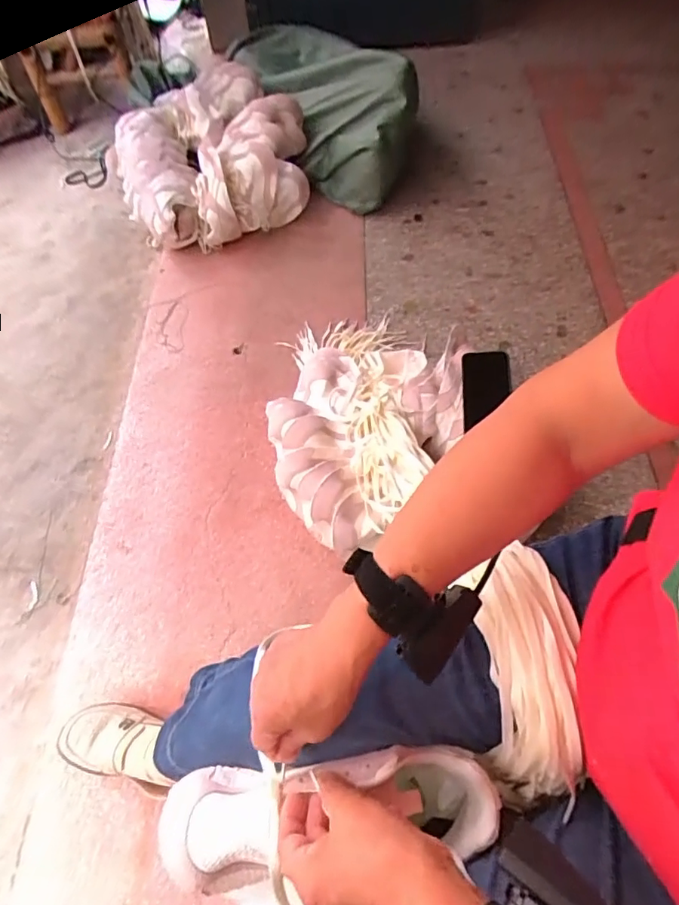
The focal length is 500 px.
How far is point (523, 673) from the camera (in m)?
0.362
